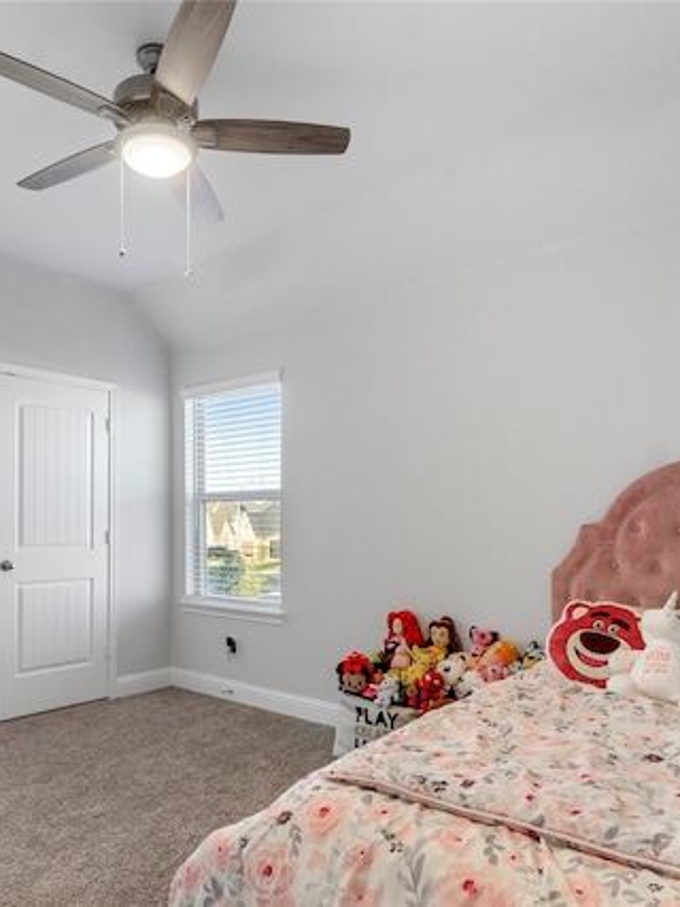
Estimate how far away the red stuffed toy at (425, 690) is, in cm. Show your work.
Opposite edges: (427, 670), (427, 711)
Real size ≈ 18.2 cm
Size in the image = 711 − 670 = 41 px
Focal length ≈ 710 px
Distance = focal length × real size / size in the image = 710 × 18.2 / 41 = 315.2 cm
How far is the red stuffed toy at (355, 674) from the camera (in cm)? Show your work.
Opposite edges: (355, 651), (355, 696)
Real size ≈ 21.6 cm
Size in the image = 696 − 651 = 45 px
Distance = focal length × real size / size in the image = 710 × 21.6 / 45 = 340.8 cm
